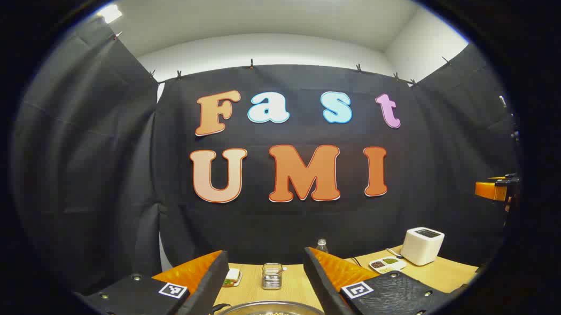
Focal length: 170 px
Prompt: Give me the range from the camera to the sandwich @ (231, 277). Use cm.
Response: Approx. 48.9 centimetres.

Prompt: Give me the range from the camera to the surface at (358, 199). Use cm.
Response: Approx. 85.3 centimetres.

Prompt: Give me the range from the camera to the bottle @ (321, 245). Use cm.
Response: Approx. 55.9 centimetres.

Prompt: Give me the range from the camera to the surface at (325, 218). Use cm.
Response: Approx. 82.9 centimetres.

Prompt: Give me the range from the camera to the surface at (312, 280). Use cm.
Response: Approx. 9.8 centimetres.

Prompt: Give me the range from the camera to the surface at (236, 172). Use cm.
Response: Approx. 85.5 centimetres.

